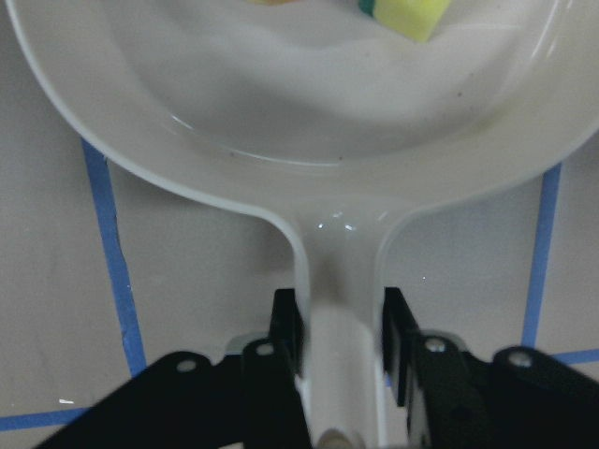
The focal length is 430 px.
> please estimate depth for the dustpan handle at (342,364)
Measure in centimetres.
Estimated at 13.8 cm.
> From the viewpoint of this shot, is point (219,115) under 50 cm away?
yes
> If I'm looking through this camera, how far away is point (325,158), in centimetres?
Close to 19.4 cm.
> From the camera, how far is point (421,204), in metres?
The camera is 0.150 m from point (421,204).
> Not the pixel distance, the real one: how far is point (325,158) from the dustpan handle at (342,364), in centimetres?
Best guess: 9.3 cm.
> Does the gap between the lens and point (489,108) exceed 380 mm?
no
